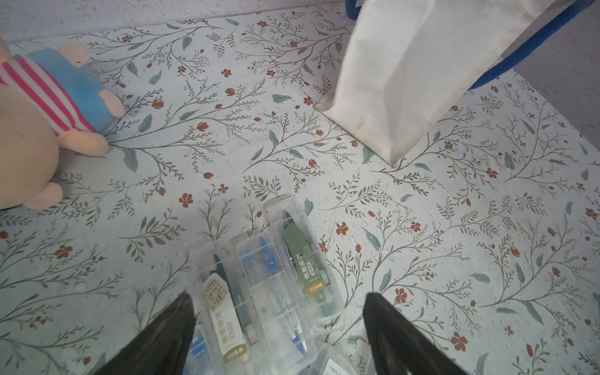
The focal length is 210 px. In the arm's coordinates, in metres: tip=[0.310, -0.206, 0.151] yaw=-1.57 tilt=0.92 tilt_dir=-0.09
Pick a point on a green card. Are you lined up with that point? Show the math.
Green card: pixel (305, 259)
Where the gripper would land if it went straight down: (271, 297)
Gap right in the picture ≈ 0.035 m
Gap up in the picture ≈ 0.034 m
Picture right, in the arm's axes = (cos(yaw), sin(yaw)) = (cos(-1.57), sin(-1.57)) = (0.001, -1.000)
Picture up, in the arm's axes = (-sin(yaw), cos(yaw)) = (1.000, 0.001)
Move = gap right × picture right + gap up × picture up = 0.035 × (0.001, -1.000) + 0.034 × (1.000, 0.001) = (0.034, -0.035) m
Goal = tip + move = (0.310, -0.206) + (0.034, -0.035) = (0.344, -0.241) m
Distance to move = √(0.034² + (-0.035)²) = 0.049 m
Lined up (within 0.02 m)? 0.049 ≥ 0.02, so no
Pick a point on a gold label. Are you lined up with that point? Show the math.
Gold label: pixel (223, 312)
Where the gripper would land if it went straight down: (271, 297)
Gap right in the picture ≈ -0.044 m
Gap up in the picture ≈ -0.011 m
Picture right, in the arm's axes = (cos(yaw), sin(yaw)) = (cos(-1.57), sin(-1.57)) = (0.001, -1.000)
Picture up, in the arm's axes = (-sin(yaw), cos(yaw)) = (1.000, 0.001)
Move = gap right × picture right + gap up × picture up = -0.044 × (0.001, -1.000) + (-0.011) × (1.000, 0.001) = (-0.011, 0.044) m
Goal = tip + move = (0.310, -0.206) + (-0.011, 0.044) = (0.299, -0.162) m
Distance to move = √((-0.011)² + 0.044²) = 0.045 m
Lined up (within 0.02 m)? 0.045 ≥ 0.02, so no
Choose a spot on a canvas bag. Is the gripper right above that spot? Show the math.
Canvas bag: pixel (399, 74)
Where the gripper would land if it went straight down: (271, 297)
Gap right in the picture ≈ 0.134 m
Gap up in the picture ≈ 0.212 m
Picture right, in the arm's axes = (cos(yaw), sin(yaw)) = (cos(-1.57), sin(-1.57)) = (0.001, -1.000)
Picture up, in the arm's axes = (-sin(yaw), cos(yaw)) = (1.000, 0.001)
Move = gap right × picture right + gap up × picture up = 0.134 × (0.001, -1.000) + 0.212 × (1.000, 0.001) = (0.212, -0.134) m
Goal = tip + move = (0.310, -0.206) + (0.212, -0.134) = (0.522, -0.340) m
Distance to move = √(0.212² + (-0.134)²) = 0.251 m
Lined up (within 0.02 m)? 0.251 ≥ 0.02, so no
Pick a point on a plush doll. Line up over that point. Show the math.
Plush doll: pixel (39, 107)
Where the gripper would land if it went straight down: (271, 297)
Gap right in the picture ≈ -0.236 m
Gap up in the picture ≈ 0.159 m
Picture right, in the arm's axes = (cos(yaw), sin(yaw)) = (cos(-1.57), sin(-1.57)) = (0.001, -1.000)
Picture up, in the arm's axes = (-sin(yaw), cos(yaw)) = (1.000, 0.001)
Move = gap right × picture right + gap up × picture up = -0.236 × (0.001, -1.000) + 0.159 × (1.000, 0.001) = (0.159, 0.236) m
Goal = tip + move = (0.310, -0.206) + (0.159, 0.236) = (0.469, 0.030) m
Distance to move = √(0.159² + 0.236²) = 0.285 m
Lined up before the move (within 0.02 m)? 0.285 ≥ 0.02, so no
